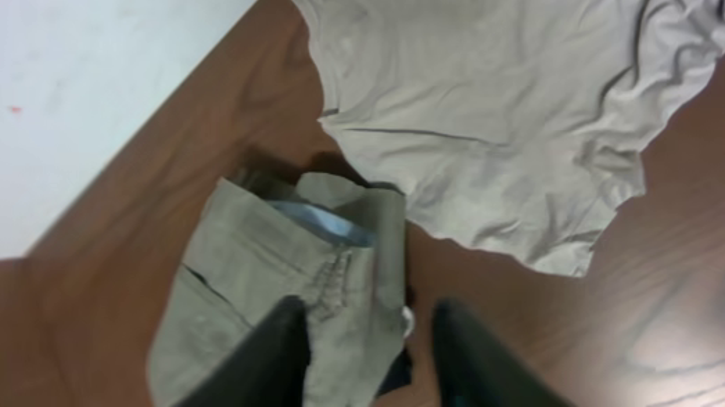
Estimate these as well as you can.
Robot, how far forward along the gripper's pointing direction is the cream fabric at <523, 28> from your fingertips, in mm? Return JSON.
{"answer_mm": 393}

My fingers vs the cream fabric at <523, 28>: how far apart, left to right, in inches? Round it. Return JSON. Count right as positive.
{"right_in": 6}

